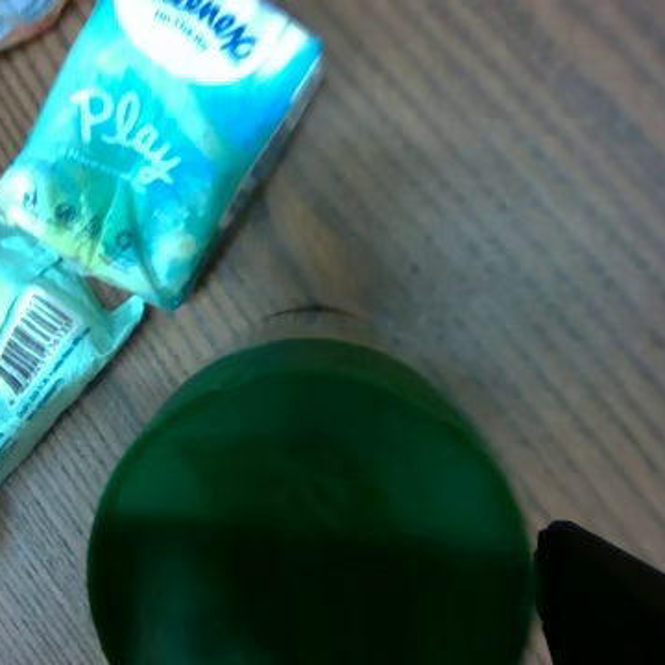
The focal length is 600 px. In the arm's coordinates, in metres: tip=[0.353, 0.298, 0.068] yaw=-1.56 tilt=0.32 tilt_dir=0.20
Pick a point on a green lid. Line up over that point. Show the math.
Green lid: at (309, 538)
Spot straight below the gripper: (263, 550)
Gap right in the picture ≈ 0.007 m
Gap up in the picture ≈ 0.007 m
Picture right, in the arm's axes = (cos(yaw), sin(yaw)) = (cos(-1.56), sin(-1.56)) = (0.011, -1.000)
Picture up, in the arm's axes = (-sin(yaw), cos(yaw)) = (1.000, 0.011)
Move = gap right × picture right + gap up × picture up = 0.007 × (0.011, -1.000) + 0.007 × (1.000, 0.011) = (0.007, -0.007) m
New position = tip + move = (0.353, 0.298) + (0.007, -0.007) = (0.360, 0.291) m
Length of the move = √(0.007² + (-0.007)²) = 0.010 m
Lined up already (within 0.02 m)? 0.010 < 0.02, so yes
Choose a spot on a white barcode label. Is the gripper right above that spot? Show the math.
White barcode label: at (45, 324)
Spot straight below the gripper: (263, 550)
Gap right in the picture ≈ -0.059 m
Gap up in the picture ≈ 0.030 m
Picture right, in the arm's axes = (cos(yaw), sin(yaw)) = (cos(-1.56), sin(-1.56)) = (0.011, -1.000)
Picture up, in the arm's axes = (-sin(yaw), cos(yaw)) = (1.000, 0.011)
Move = gap right × picture right + gap up × picture up = -0.059 × (0.011, -1.000) + 0.030 × (1.000, 0.011) = (0.029, 0.059) m
New position = tip + move = (0.353, 0.298) + (0.029, 0.059) = (0.382, 0.357) m
Length of the move = √(0.029² + 0.059²) = 0.066 m
Lined up (within 0.02 m)? 0.066 ≥ 0.02, so no
